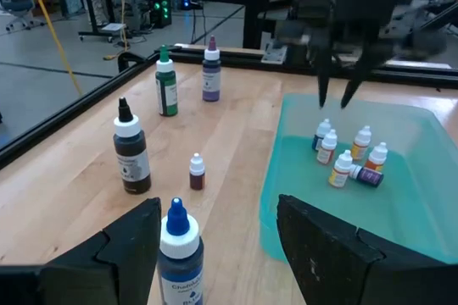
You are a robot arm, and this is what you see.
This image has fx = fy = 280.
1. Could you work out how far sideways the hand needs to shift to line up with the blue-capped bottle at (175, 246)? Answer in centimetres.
left: 2.0
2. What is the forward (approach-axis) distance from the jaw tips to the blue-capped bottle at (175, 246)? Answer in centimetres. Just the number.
5.2
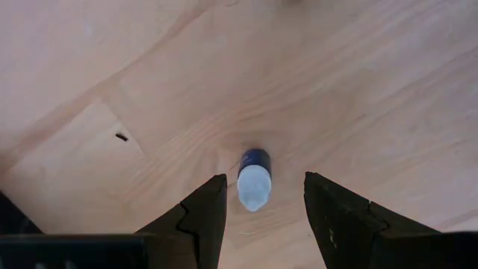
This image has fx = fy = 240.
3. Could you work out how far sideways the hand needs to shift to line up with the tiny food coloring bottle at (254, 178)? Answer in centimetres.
left: 0.3
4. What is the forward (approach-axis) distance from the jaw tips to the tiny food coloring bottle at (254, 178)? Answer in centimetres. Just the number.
1.4
